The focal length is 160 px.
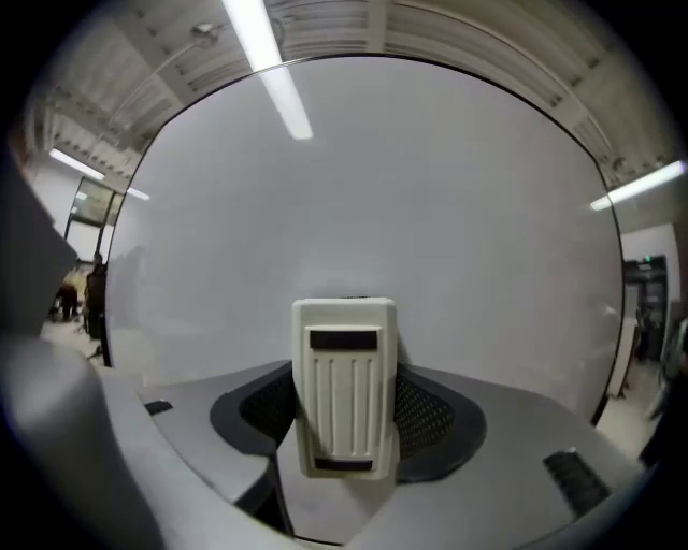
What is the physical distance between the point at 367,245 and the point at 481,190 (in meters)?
0.116

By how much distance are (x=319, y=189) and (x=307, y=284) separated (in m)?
0.074

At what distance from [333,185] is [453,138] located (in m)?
0.132

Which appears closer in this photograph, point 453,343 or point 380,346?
point 380,346

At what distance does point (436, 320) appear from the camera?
0.103 meters

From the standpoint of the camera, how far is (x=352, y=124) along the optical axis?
0.400ft

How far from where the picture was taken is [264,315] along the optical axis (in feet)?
0.366

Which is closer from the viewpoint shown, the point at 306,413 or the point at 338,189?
the point at 306,413

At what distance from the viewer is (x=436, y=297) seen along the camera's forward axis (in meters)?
0.104

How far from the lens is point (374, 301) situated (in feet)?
0.267

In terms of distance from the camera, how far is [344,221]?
0.373 feet

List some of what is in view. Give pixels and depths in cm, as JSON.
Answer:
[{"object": "whiteboard", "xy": [376, 205], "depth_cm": 11.3}, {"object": "ribbed eraser", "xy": [344, 388], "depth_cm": 7.5}]

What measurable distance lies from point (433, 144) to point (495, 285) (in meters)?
0.134

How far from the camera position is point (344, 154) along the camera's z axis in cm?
11.9

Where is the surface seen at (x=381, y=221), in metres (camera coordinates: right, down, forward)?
(0.025, -0.038, 0.112)

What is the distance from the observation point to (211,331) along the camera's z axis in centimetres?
11.4

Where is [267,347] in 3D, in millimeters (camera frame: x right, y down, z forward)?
(-59, 55, 109)
